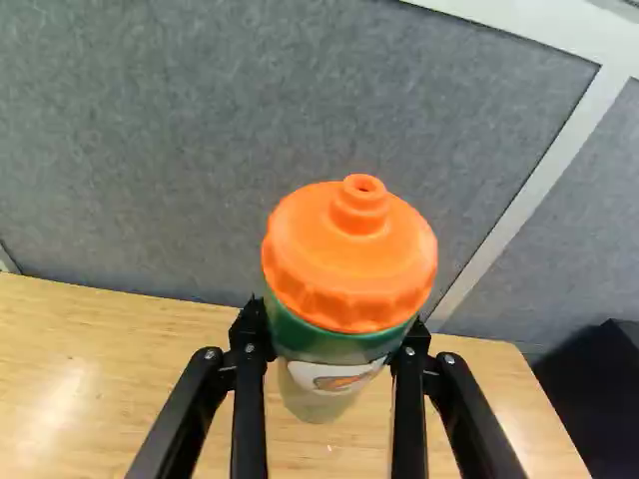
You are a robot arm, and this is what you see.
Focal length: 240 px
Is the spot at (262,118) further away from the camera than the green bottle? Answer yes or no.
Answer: yes
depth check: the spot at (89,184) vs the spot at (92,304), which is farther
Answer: the spot at (92,304)
